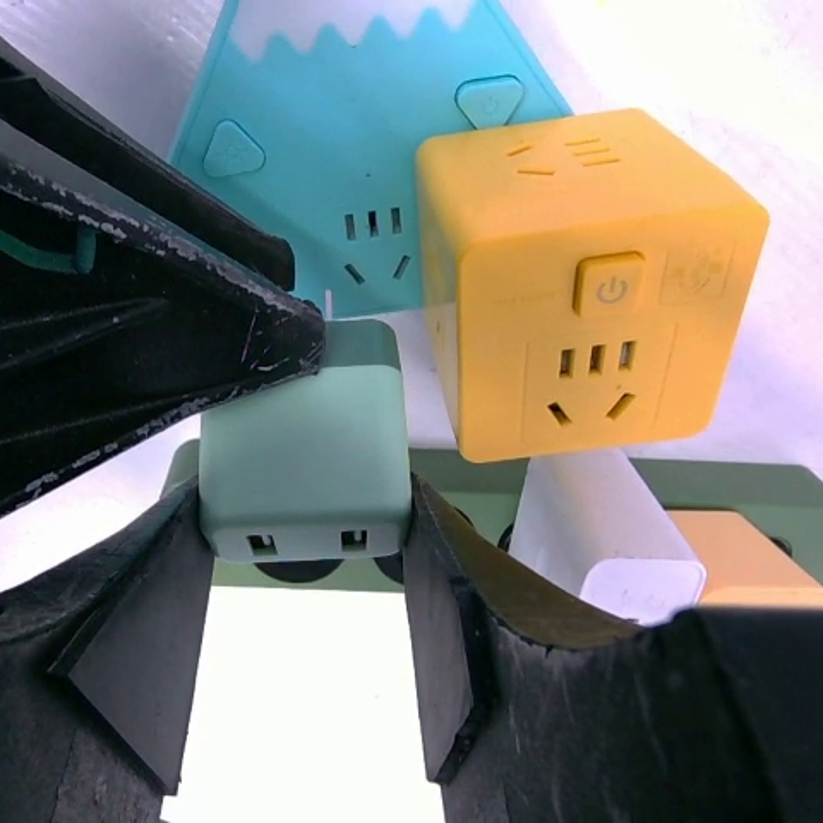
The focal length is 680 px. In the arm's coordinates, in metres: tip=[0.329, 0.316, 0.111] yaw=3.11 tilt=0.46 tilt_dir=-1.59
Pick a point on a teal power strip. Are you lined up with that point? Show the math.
Teal power strip: pixel (316, 102)
Spot straight below the gripper: (308, 491)
Gap right in the picture ≈ 0.001 m
Gap up in the picture ≈ 0.079 m
Picture right, in the arm's axes = (cos(yaw), sin(yaw)) = (cos(3.11), sin(3.11)) = (-1.000, 0.032)
Picture up, in the arm's axes = (-sin(yaw), cos(yaw)) = (-0.032, -1.000)
Move = gap right * picture right + gap up * picture up = 0.001 * (-1.000, 0.032) + 0.079 * (-0.032, -1.000) = (-0.004, -0.079) m
Target = tip + move = (0.329, 0.316) + (-0.004, -0.079) = (0.325, 0.237) m
Distance to move = sqrt((-0.004)^2 + (-0.079)^2) = 0.079 m
Lined up (within 0.02 m)? 0.079 >= 0.02, so no
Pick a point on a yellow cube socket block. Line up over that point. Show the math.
Yellow cube socket block: pixel (590, 252)
Spot straight below the gripper: (308, 491)
Gap right in the picture ≈ 0.054 m
Gap up in the picture ≈ 0.053 m
Picture right, in the arm's axes = (cos(yaw), sin(yaw)) = (cos(3.11), sin(3.11)) = (-1.000, 0.032)
Picture up, in the arm's axes = (-sin(yaw), cos(yaw)) = (-0.032, -1.000)
Move = gap right * picture right + gap up * picture up = 0.054 * (-1.000, 0.032) + 0.053 * (-0.032, -1.000) = (-0.056, -0.051) m
Target = tip + move = (0.329, 0.316) + (-0.056, -0.051) = (0.273, 0.265) m
Distance to move = sqrt((-0.056)^2 + (-0.051)^2) = 0.076 m
Already lined up (within 0.02 m)? 0.076 >= 0.02, so no
